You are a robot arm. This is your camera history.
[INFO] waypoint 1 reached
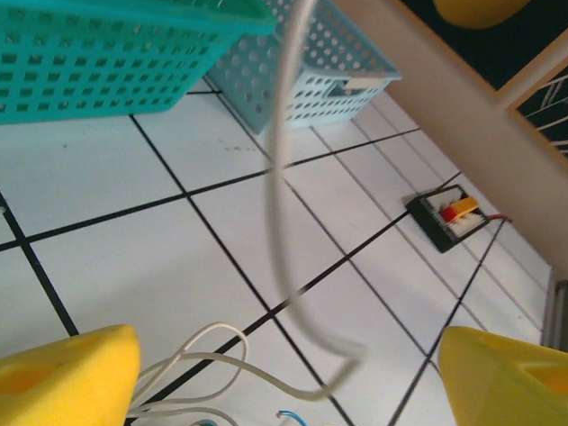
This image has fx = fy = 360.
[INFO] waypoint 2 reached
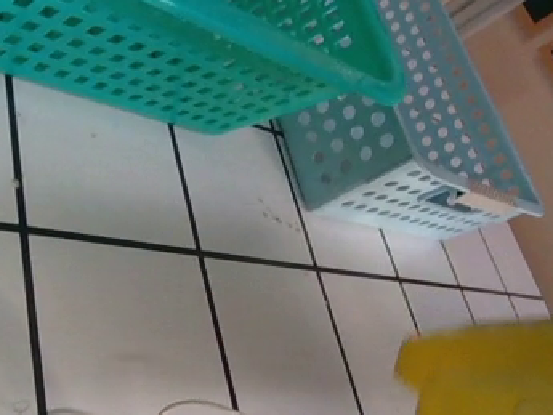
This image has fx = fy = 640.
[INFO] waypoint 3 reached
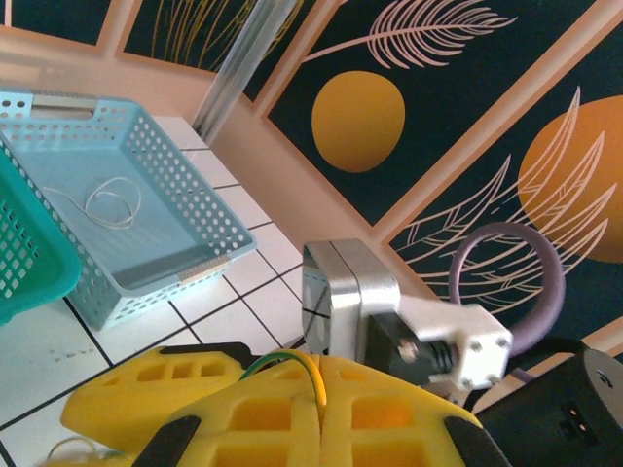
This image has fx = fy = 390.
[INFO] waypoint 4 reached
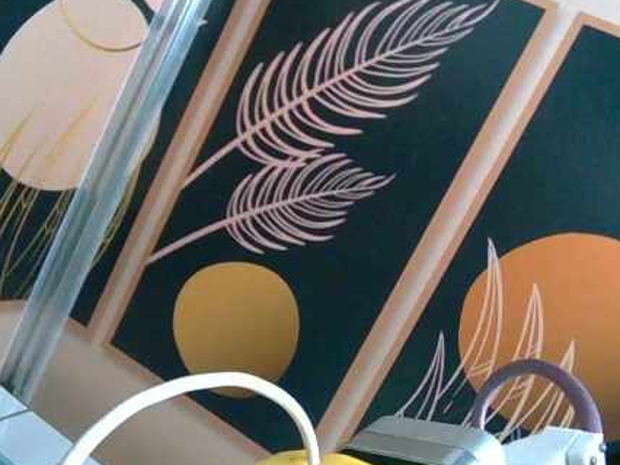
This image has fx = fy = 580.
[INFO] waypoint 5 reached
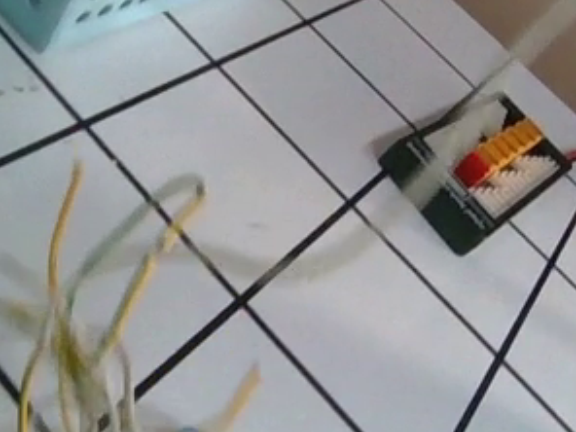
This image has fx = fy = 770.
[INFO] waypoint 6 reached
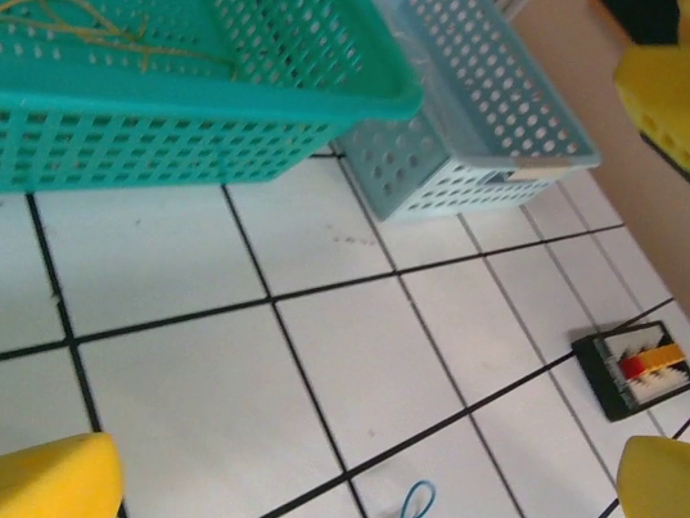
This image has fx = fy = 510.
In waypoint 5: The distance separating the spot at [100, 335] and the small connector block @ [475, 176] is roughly 9.4 inches.
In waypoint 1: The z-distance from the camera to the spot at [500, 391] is 2.7 inches.
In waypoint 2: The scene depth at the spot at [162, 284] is 11.5 inches.
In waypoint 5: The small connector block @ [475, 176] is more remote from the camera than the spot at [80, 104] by 4.1 inches.
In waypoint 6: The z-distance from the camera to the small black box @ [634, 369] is 15.6 inches.
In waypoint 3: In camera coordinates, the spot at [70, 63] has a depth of 21.2 inches.
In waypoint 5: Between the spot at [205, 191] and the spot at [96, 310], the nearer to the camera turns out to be the spot at [96, 310].
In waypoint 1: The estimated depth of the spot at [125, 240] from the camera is 8.0 inches.
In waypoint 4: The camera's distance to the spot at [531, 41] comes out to 25.4 inches.
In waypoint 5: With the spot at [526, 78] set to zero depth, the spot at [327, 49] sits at -5.3 inches.
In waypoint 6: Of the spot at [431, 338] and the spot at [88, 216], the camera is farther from the spot at [431, 338].
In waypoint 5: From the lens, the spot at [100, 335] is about 10.7 inches away.
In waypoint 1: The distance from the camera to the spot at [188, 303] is 7.9 inches.
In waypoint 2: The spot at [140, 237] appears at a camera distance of 11.6 inches.
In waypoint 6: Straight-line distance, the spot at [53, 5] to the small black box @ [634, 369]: 18.8 inches.
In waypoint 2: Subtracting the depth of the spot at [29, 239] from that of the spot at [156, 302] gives 1.5 inches.
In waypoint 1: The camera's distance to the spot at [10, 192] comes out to 7.3 inches.
